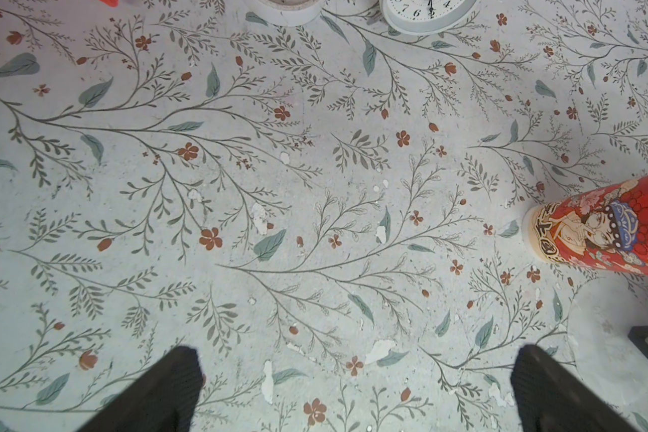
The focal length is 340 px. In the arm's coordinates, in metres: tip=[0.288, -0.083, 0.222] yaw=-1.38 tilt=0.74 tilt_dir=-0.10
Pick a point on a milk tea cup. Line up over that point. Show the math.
Milk tea cup: at (636, 234)
Where the gripper would land: (303, 291)
Offset right in the picture ≈ 0.228 m
Offset up in the picture ≈ 0.041 m
Picture right, in the arm's axes = (cos(yaw), sin(yaw)) = (cos(-1.38), sin(-1.38)) = (0.190, -0.982)
Picture up, in the arm's axes = (-sin(yaw), cos(yaw)) = (0.982, 0.190)
Move = offset right * picture right + offset up * picture up = 0.228 * (0.190, -0.982) + 0.041 * (0.982, 0.190) = (0.084, -0.216) m
Goal = tip + move = (0.288, -0.083) + (0.084, -0.216) = (0.372, -0.299) m
Length of the move = sqrt(0.084^2 + (-0.216)^2) = 0.232 m
Lined up before the move (within 0.02 m)? 0.232 >= 0.02, so no
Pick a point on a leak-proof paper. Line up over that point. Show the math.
Leak-proof paper: at (604, 343)
Where the gripper would land: (303, 291)
Offset right in the picture ≈ 0.318 m
Offset up in the picture ≈ -0.058 m
Picture right, in the arm's axes = (cos(yaw), sin(yaw)) = (cos(-1.38), sin(-1.38)) = (0.190, -0.982)
Picture up, in the arm's axes = (-sin(yaw), cos(yaw)) = (0.982, 0.190)
Move = offset right * picture right + offset up * picture up = 0.318 * (0.190, -0.982) + (-0.058) * (0.982, 0.190) = (0.003, -0.323) m
Goal = tip + move = (0.288, -0.083) + (0.003, -0.323) = (0.291, -0.406) m
Length of the move = sqrt(0.003^2 + (-0.323)^2) = 0.323 m
Lined up before the move (within 0.02 m)? 0.323 >= 0.02, so no
